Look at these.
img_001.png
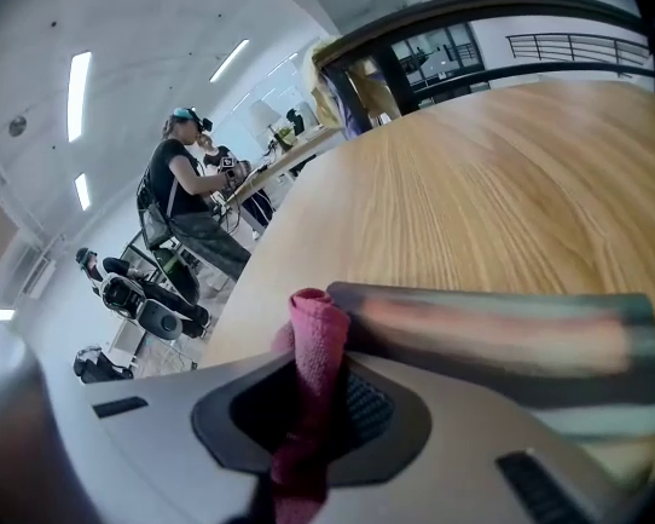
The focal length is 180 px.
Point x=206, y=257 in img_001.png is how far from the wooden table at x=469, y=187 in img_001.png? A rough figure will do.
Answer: Approximately 129 cm.
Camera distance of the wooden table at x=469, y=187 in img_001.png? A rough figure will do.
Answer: Approximately 14 cm.
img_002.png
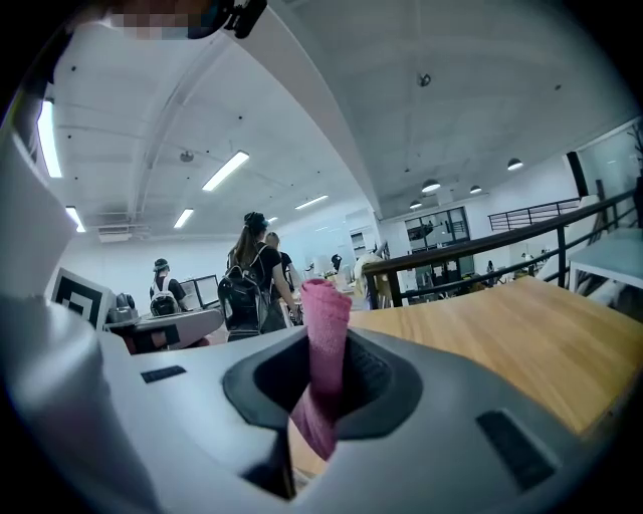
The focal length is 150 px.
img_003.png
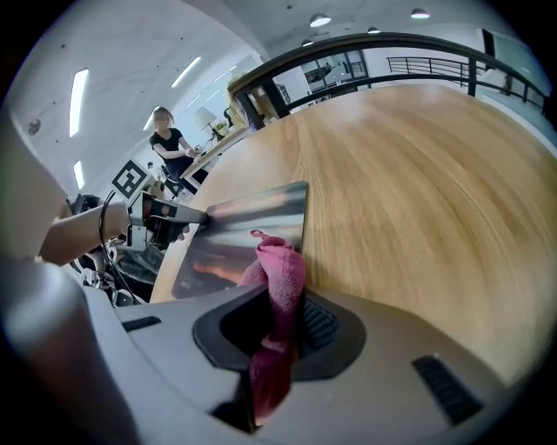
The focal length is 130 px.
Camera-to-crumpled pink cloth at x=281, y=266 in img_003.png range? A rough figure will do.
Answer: Approximately 9 cm.
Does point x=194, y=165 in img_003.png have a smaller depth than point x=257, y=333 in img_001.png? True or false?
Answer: False.
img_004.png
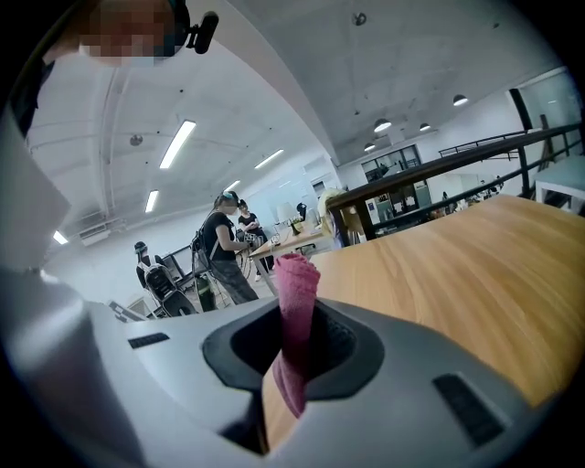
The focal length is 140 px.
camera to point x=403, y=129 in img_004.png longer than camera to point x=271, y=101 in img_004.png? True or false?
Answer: True.
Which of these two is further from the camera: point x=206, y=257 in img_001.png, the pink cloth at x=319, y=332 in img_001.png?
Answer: Point x=206, y=257 in img_001.png.
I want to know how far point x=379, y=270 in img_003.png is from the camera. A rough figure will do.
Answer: Approximately 9 cm.
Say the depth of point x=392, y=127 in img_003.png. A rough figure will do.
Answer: Approximately 17 cm.
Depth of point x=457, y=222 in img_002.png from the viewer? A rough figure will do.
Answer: Approximately 501 cm.
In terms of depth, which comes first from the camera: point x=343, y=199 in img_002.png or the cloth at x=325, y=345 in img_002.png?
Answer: The cloth at x=325, y=345 in img_002.png.
